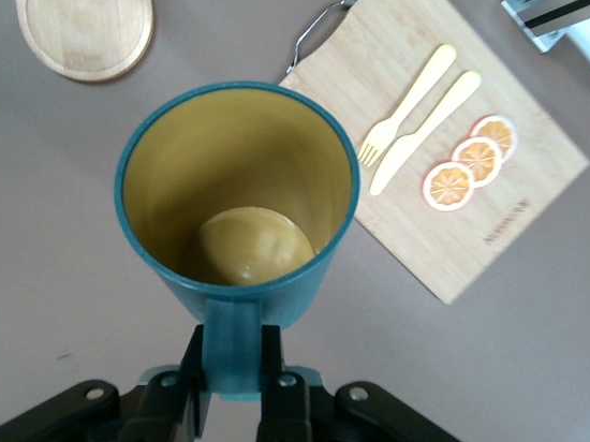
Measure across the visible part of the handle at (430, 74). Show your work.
Physical size ≈ 10.1 cm
Edges: (397, 122), (451, 46)
Size in the image = √((451 - 397)² + (122 - 46)²) = 93 px
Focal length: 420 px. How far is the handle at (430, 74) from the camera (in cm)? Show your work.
Depth = focal length × physical size / size in the image = 420 × 10.1 / 93 = 45.6 cm
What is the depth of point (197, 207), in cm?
20.7
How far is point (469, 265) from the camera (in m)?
0.500
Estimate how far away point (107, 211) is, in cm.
47.2
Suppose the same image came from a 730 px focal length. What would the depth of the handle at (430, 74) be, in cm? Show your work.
Depth = focal length × physical size / size in the image = 730 × 10.1 / 93 = 79.3 cm
